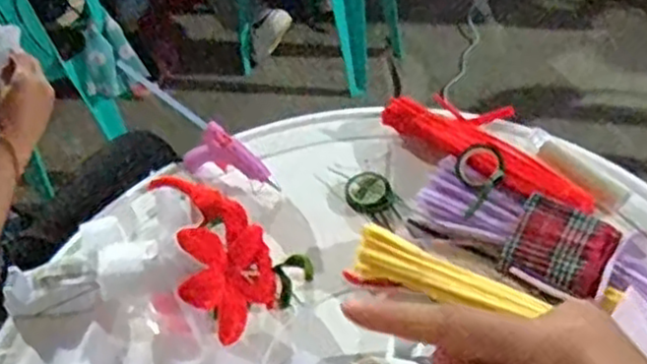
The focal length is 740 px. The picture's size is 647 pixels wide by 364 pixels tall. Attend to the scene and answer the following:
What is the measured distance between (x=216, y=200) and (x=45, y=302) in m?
0.240

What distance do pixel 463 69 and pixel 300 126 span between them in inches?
46.40

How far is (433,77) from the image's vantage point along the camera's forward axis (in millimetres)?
2253

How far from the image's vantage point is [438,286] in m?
0.804

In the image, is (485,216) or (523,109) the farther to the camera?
(523,109)

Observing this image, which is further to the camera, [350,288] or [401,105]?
[401,105]

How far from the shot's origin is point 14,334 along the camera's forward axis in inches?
33.07

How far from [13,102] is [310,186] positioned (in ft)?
1.346

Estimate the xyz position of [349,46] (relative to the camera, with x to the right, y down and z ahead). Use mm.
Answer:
(73, -382, 2093)

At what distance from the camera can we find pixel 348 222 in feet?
2.998

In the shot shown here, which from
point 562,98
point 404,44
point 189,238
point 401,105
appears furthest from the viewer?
point 404,44

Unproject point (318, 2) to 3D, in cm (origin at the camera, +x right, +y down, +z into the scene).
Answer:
(-1.4, -51.1, 211.2)

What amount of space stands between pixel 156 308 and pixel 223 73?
158.9 cm

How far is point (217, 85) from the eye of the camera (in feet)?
7.605

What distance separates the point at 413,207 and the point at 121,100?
1.126 metres

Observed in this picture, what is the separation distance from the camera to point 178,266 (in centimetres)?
79.2

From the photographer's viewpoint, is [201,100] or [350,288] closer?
[350,288]

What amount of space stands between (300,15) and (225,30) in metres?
0.245

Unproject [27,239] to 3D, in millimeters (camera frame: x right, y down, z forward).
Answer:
(-472, 92, 1178)

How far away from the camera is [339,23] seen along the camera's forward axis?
206.1cm

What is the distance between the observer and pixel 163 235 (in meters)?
0.808

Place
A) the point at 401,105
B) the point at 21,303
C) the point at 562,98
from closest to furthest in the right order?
the point at 21,303, the point at 401,105, the point at 562,98

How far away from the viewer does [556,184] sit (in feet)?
2.869
